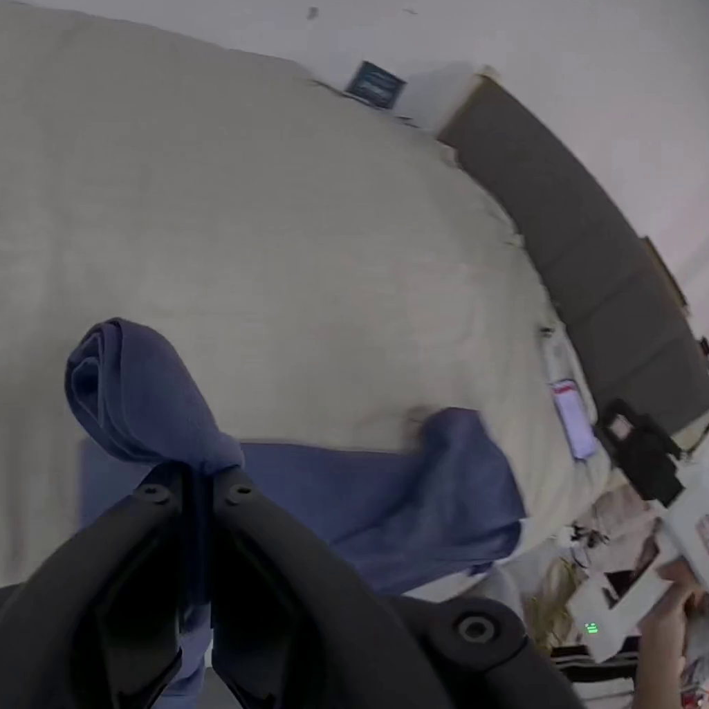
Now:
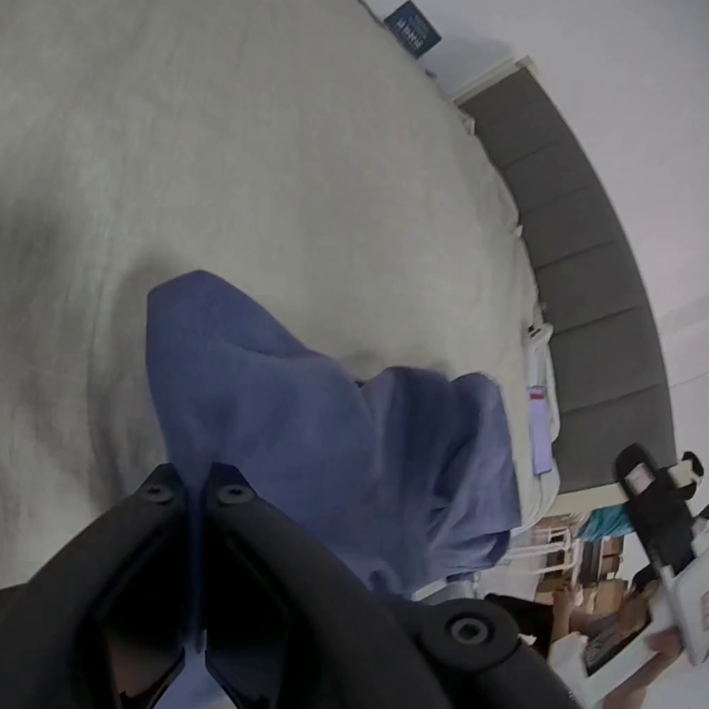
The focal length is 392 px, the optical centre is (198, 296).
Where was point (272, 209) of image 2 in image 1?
[250, 351]
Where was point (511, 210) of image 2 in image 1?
[506, 223]
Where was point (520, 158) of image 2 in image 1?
[504, 170]
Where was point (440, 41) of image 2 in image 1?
[405, 84]
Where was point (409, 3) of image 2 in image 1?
[365, 64]
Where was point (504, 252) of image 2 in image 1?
[501, 271]
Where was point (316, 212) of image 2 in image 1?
[285, 338]
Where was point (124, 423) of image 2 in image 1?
hidden
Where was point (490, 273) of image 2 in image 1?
[482, 303]
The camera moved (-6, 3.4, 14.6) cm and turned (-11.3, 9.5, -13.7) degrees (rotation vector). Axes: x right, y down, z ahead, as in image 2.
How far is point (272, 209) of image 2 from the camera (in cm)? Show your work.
In image 1: (250, 351)
Lens distortion: small
With the camera's turn undone = (250, 351) rotated by (11.3, -9.5, 13.7) degrees = (180, 277)
Disparity in x = 180 - 272 = -92 px
Pixels from centre = 180 - 198 = -18 px
Depth = (focal length * move right - pixels from centre * move ahead) / disparity = (392 * (-6) - (-18) * 14.6) / (-92) = (-2352 - (-262.8)) / (-92) = -2089.2 / (-92) = 22.7 cm
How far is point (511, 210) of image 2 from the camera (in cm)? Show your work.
In image 1: (506, 223)
Lens distortion: too large to triangulate
Estimated depth ~ 72.3 cm
